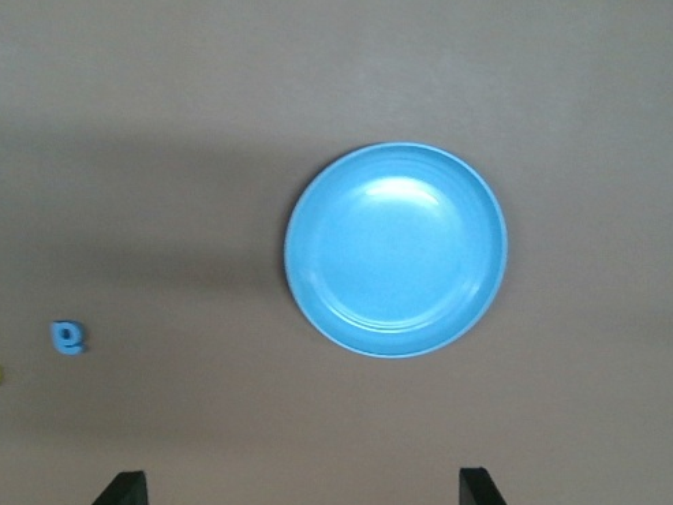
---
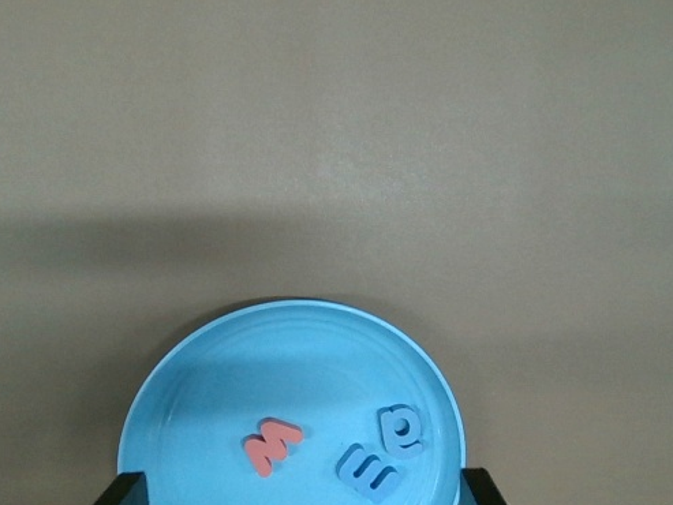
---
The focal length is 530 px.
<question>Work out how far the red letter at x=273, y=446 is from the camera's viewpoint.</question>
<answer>About 302 mm.</answer>
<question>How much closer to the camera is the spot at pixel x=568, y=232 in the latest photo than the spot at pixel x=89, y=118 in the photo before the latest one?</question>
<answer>133 mm.</answer>
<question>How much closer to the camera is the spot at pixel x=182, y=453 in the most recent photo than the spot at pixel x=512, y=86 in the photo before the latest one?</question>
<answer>164 mm.</answer>
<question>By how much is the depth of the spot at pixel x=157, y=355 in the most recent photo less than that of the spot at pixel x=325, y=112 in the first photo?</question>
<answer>162 mm.</answer>
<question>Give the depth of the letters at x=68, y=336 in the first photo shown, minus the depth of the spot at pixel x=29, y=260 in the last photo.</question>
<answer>208 mm.</answer>
